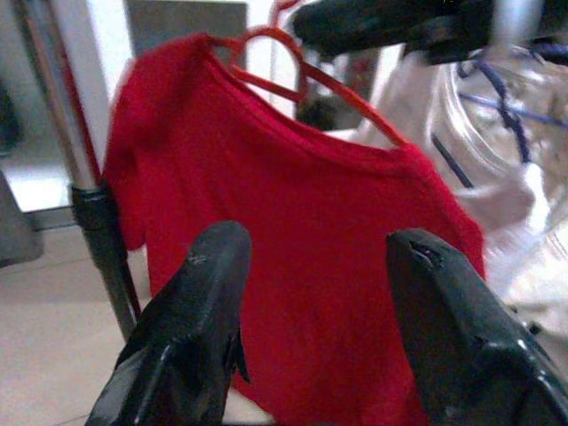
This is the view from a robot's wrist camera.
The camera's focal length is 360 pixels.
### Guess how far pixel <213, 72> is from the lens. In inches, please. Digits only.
11

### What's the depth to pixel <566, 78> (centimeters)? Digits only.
43

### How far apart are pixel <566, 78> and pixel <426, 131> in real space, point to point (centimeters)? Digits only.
19

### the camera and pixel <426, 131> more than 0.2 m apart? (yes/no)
Yes.

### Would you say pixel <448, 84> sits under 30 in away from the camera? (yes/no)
Yes.

